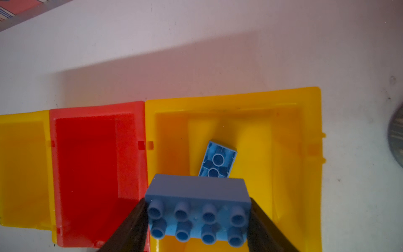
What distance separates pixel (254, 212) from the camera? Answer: roughly 77 mm
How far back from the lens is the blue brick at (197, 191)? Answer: roughly 83 mm
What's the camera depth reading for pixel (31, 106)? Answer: roughly 289 mm
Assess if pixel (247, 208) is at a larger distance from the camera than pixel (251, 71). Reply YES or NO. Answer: NO
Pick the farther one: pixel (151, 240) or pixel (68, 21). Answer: pixel (68, 21)
